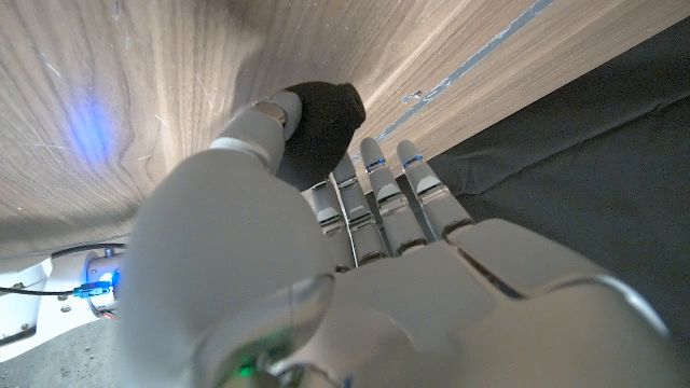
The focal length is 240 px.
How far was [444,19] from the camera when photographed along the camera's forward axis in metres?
0.174

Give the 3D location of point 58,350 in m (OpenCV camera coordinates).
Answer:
(-0.577, 0.284, 0.493)

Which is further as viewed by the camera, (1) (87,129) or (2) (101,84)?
(1) (87,129)

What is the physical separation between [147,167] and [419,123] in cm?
33.1

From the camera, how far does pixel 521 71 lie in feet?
0.936

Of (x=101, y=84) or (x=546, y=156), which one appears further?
(x=546, y=156)

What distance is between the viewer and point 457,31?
190 mm

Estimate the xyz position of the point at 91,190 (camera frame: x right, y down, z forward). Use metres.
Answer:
(-0.256, -0.010, 0.247)

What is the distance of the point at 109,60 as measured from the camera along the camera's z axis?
0.426ft

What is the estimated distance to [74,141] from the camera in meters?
0.178

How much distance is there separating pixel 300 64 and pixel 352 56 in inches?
1.56

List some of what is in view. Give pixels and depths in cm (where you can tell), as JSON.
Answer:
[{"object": "black bulb", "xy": [320, 121]}, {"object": "table", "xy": [141, 75], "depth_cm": 14.3}]

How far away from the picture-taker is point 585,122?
14.50 inches

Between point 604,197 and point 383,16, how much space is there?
0.445 metres

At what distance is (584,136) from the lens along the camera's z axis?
0.373 m

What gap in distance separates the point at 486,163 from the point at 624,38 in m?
0.244

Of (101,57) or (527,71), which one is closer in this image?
(101,57)

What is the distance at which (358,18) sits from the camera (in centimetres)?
15.1
